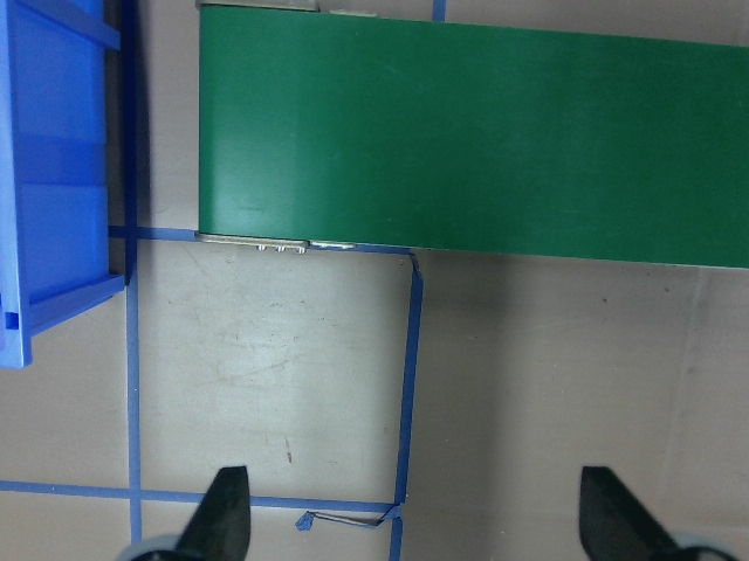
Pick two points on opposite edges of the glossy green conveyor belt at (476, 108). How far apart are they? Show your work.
Physical size ≈ 14.9 cm
Edges: (467, 249), (482, 27)
Size in the image = √((482 − 467)² + (249 − 27)²) = 223 px
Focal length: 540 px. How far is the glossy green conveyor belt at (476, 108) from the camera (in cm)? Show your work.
Distance = focal length × physical size ÷ size in the image = 540 × 14.9 ÷ 223 = 36.1 cm
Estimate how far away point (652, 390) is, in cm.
48.1
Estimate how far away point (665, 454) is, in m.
0.49
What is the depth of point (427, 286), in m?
0.46
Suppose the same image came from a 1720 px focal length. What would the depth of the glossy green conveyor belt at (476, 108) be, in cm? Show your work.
Distance = focal length × physical size ÷ size in the image = 1720 × 14.9 ÷ 223 = 114.9 cm
